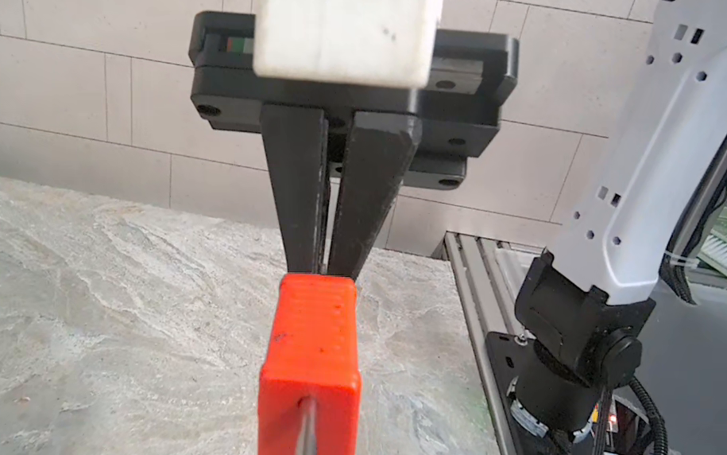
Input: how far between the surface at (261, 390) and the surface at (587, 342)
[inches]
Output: Approximately 15.2 inches.
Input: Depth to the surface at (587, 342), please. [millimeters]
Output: It's about 439 millimeters away.
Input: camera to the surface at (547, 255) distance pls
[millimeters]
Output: I'd estimate 454 millimeters.
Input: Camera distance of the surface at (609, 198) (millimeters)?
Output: Around 410 millimeters.
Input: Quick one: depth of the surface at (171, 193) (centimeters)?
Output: The depth is 77.4 centimeters.
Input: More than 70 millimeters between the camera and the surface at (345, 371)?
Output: Yes
